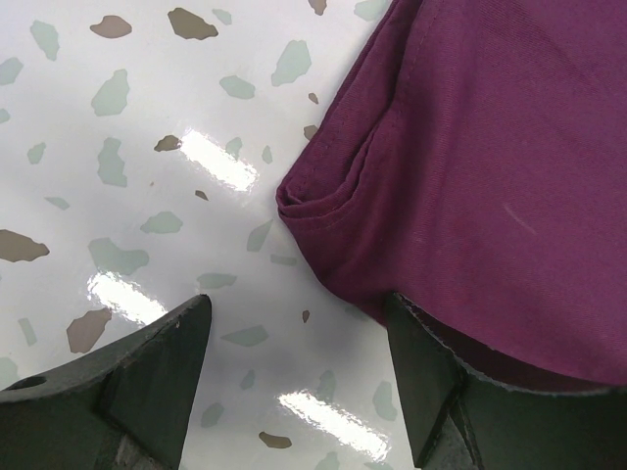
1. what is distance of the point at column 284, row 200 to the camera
Around 15.2 centimetres.
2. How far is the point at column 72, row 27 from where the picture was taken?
The depth is 14.1 centimetres.
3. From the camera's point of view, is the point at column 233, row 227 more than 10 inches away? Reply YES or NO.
NO
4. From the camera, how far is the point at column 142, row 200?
Close to 14.6 centimetres.
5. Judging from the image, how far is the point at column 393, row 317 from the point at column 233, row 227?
They're about 7.1 centimetres apart.
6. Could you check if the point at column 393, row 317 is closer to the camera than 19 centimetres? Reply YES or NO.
YES
